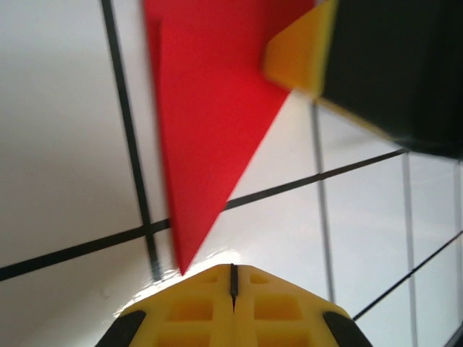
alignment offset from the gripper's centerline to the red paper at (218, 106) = 7 millimetres left, 44 millimetres up
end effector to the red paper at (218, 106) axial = 53 millimetres
